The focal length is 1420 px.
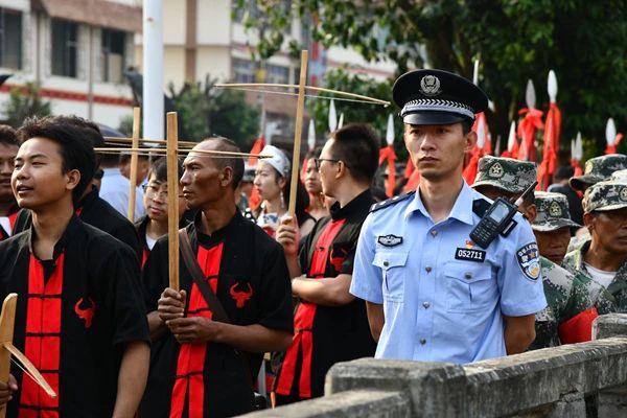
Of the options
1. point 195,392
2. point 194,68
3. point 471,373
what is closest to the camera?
point 471,373

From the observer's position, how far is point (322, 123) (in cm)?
1923

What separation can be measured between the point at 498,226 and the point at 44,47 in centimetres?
3778

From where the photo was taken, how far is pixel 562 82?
1905cm

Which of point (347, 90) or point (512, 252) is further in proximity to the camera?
point (347, 90)

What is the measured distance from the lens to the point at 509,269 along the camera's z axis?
5.14 m

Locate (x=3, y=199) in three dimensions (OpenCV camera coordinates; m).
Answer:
(-1.54, -0.05, 7.08)

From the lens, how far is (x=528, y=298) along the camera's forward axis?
16.9ft

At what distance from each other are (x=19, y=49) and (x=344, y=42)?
73.5 ft

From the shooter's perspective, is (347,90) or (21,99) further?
(21,99)

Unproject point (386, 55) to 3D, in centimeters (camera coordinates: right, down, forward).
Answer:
(106, -224, 2086)

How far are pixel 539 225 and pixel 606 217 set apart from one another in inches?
13.6

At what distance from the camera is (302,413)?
3.58 meters

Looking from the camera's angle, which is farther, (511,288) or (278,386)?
(278,386)

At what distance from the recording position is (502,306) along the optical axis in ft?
17.0

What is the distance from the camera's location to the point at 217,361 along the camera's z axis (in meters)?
6.22

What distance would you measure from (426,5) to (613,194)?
39.6 feet

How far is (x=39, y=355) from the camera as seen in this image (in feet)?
16.8

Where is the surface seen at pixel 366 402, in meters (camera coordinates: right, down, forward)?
(0.14, 0.53, 3.88)

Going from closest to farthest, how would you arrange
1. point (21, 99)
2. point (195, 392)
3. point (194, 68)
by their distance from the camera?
point (195, 392)
point (21, 99)
point (194, 68)

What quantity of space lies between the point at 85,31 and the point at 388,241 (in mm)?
39478

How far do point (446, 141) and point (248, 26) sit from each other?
1557cm

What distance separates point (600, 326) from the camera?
20.0 ft
